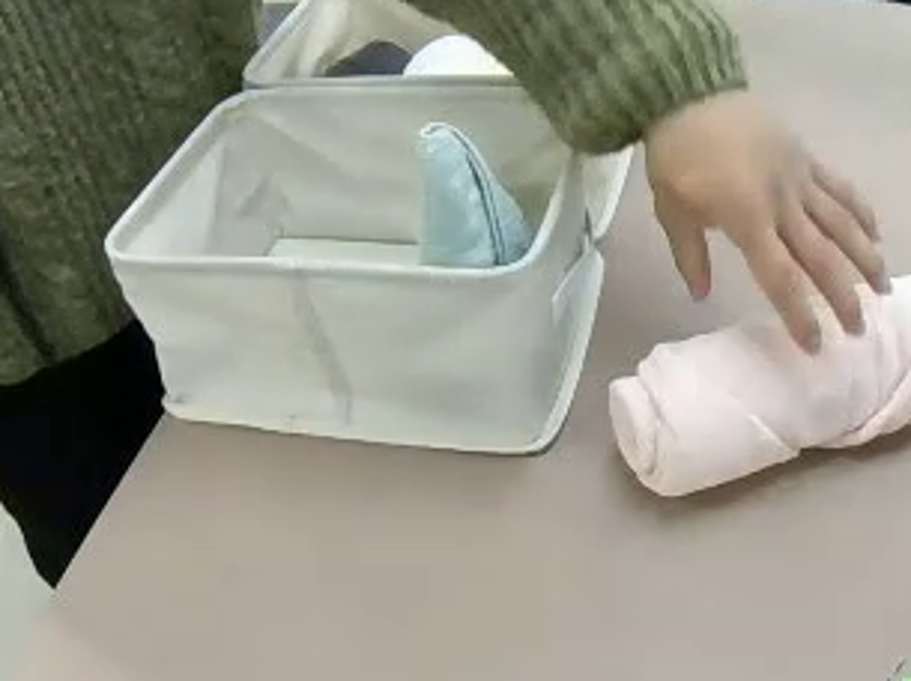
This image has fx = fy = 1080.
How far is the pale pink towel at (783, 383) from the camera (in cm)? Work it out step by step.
Real span: about 7.9 cm
Edges: (765, 320), (802, 449)
Apparent span = sqrt((802 - 765)^2 + (449 - 320)^2) = 134 px
Distance = focal length * real span / apparent span = 1080 * 7.9 / 134 = 63.7 cm
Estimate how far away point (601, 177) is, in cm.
79.9
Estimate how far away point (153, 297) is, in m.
0.649
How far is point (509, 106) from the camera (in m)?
0.739
